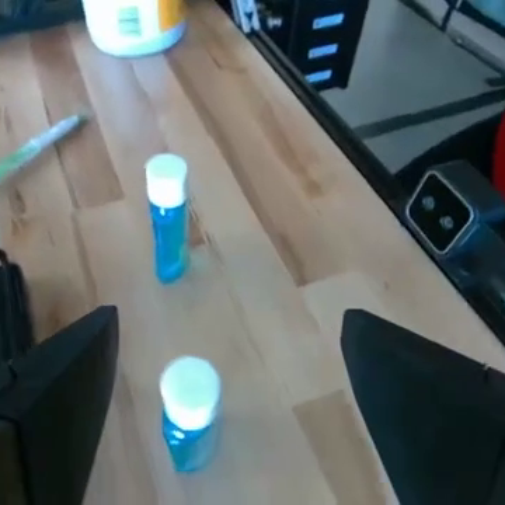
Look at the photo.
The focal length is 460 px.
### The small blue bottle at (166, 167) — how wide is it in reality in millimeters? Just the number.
21

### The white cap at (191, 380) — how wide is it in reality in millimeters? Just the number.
23

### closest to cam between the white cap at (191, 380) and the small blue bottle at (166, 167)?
white cap

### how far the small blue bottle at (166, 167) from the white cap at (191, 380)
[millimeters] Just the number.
121

